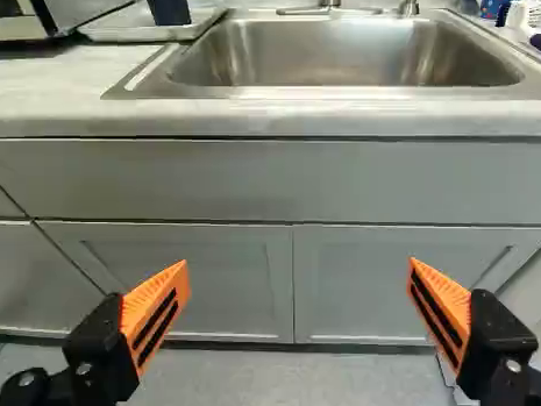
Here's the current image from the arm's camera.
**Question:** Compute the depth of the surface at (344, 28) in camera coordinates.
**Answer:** 65 cm

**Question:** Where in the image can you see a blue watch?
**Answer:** This image doesn't seem to have a blue watch in it.

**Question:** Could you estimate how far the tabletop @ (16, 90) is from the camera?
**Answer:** 41 cm

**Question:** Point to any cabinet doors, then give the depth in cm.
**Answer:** (227, 282), 63 cm

